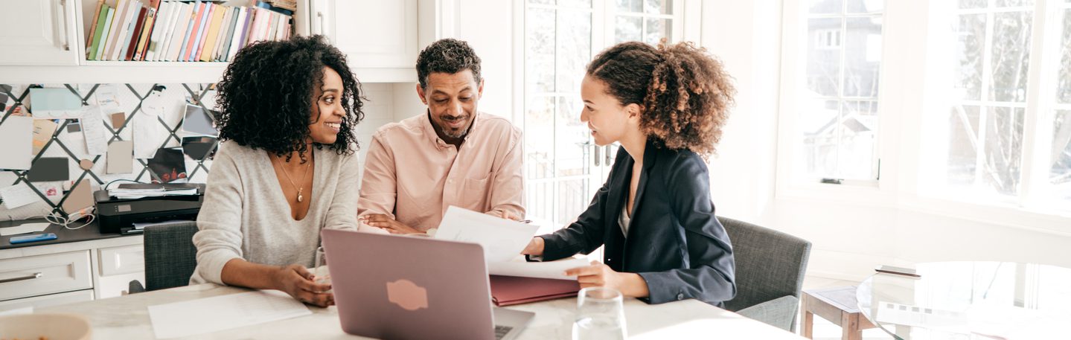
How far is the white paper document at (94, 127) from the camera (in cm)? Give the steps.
Endpoints: (90, 105), (99, 155)
Real size ≈ 20.3 cm
Size in pixels = √((99 − 90)² + (155 − 105)²) = 51 px
Focal length ≈ 760 px
Depth = focal length × real size / size in pixels = 760 × 20.3 / 51 = 302.5 cm
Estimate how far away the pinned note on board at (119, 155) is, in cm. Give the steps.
Endpoints: (119, 140), (119, 174)
Real size ≈ 13.8 cm
Size in pixels = 174 − 140 = 34 px
Depth = focal length × real size / size in pixels = 760 × 13.8 / 34 = 308.5 cm
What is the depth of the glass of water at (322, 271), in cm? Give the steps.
Endpoints: (319, 245), (328, 291)
Real size ≈ 10.9 cm
Size in pixels = √((328 − 319)² + (291 − 245)²) = 47 px
Depth = focal length × real size / size in pixels = 760 × 10.9 / 47 = 176.3 cm
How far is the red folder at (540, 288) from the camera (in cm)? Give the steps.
Endpoints: (490, 287), (578, 292)
Real size ≈ 17.9 cm
Size in pixels = √((578 − 490)² + (292 − 287)²) = 88 px
Depth = focal length × real size / size in pixels = 760 × 17.9 / 88 = 154.6 cm
